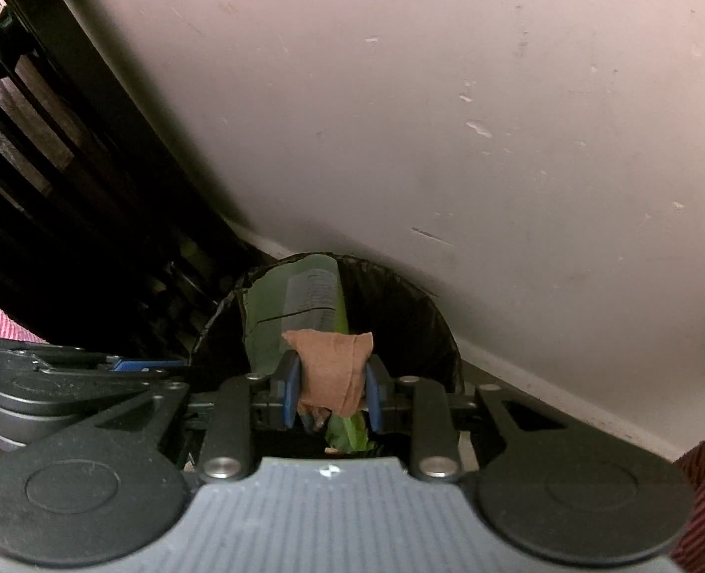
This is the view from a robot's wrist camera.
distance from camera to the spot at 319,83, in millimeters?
196 millimeters
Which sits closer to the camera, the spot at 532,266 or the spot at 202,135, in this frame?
the spot at 532,266
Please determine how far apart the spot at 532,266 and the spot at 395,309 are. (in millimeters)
162 millimeters
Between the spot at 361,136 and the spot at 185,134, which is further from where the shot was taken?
the spot at 185,134
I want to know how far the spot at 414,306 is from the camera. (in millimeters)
350 millimeters
